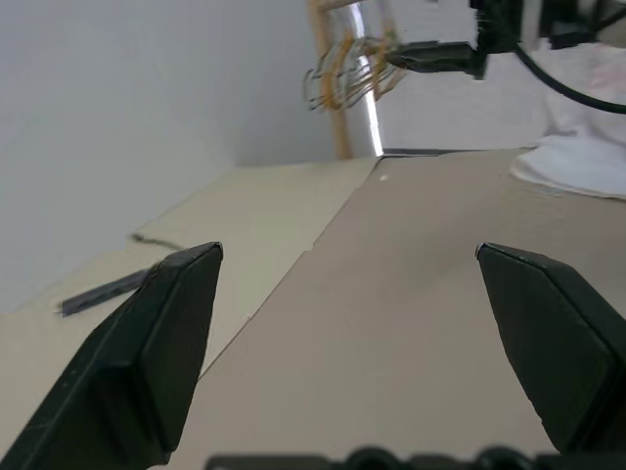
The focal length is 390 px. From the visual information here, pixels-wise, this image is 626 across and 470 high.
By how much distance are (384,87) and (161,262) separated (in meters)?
0.797

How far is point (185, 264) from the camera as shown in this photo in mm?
80

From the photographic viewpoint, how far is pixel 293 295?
43.4 cm

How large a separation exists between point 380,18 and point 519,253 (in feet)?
2.547

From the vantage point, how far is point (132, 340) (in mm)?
61

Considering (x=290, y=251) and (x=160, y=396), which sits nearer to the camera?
(x=160, y=396)

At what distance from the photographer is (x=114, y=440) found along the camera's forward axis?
6.1 cm

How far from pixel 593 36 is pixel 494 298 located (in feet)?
0.797

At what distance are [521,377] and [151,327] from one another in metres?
0.077

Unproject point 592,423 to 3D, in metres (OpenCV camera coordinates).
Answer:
(0.046, 0.031, 0.063)

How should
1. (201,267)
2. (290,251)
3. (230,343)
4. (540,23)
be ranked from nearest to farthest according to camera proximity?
(201,267) → (540,23) → (230,343) → (290,251)

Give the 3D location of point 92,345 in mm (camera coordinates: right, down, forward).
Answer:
(-36, 18, 62)

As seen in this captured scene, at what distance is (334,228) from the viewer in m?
0.568

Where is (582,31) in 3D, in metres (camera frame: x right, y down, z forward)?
(0.171, -0.130, 0.243)

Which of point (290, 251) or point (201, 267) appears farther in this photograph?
point (290, 251)

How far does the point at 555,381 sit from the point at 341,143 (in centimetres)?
78.3

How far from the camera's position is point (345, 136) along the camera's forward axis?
2.659 feet

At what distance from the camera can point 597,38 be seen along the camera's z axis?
0.244 m

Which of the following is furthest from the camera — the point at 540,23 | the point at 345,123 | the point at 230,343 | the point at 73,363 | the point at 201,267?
the point at 345,123

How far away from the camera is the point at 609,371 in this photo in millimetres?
60

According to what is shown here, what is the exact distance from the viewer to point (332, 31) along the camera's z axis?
0.769 meters
